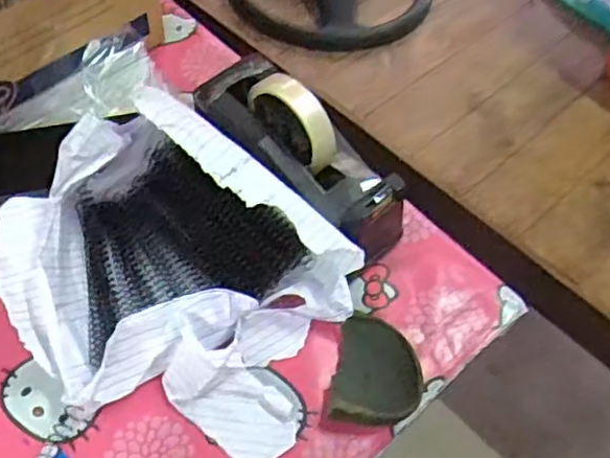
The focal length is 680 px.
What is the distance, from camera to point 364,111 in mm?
1133

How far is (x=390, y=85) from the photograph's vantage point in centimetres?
117.0

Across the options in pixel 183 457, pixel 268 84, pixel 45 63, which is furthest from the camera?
pixel 45 63

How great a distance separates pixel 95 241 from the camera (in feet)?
1.972

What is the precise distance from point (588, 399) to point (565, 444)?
0.122m

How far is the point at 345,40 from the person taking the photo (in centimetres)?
121.5

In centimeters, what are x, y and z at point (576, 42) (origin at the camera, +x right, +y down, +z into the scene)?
(49.1, -33.8, 126.1)

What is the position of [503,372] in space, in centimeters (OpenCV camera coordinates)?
(43.1, 31.2, 149.9)

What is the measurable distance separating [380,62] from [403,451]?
2.246 ft

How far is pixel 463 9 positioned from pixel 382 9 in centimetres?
15.2

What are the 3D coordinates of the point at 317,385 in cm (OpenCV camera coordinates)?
(1.0, 12.6, 54.7)

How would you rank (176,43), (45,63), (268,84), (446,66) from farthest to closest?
(446,66), (176,43), (45,63), (268,84)

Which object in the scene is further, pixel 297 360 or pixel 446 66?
pixel 446 66

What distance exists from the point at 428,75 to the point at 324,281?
0.719 m

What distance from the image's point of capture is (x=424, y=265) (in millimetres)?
608

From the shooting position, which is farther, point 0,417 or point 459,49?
point 459,49

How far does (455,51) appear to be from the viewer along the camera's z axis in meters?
1.252

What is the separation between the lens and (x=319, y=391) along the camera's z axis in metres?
0.545

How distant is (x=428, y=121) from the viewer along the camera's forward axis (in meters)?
1.104

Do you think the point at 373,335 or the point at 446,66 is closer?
the point at 373,335

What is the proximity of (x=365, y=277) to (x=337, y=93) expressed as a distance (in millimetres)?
633

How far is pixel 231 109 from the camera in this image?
1.900 ft

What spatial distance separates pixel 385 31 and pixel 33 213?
33.00 inches
